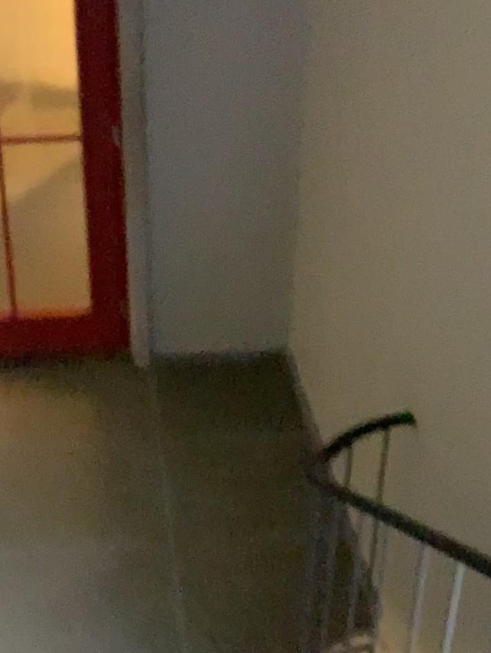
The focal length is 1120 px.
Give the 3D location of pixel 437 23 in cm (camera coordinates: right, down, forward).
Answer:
(50, -80, 307)

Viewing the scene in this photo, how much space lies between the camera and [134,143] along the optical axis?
194 inches

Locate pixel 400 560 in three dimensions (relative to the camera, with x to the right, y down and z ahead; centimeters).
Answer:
(47, 71, 341)

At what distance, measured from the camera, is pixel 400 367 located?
11.7 feet

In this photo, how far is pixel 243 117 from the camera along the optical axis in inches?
192

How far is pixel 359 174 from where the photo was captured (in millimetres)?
3974

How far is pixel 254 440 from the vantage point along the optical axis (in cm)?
489

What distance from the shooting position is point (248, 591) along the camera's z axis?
4062mm

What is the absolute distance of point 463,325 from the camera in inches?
117

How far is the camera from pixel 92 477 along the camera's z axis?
465cm

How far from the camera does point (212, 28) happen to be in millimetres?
4711
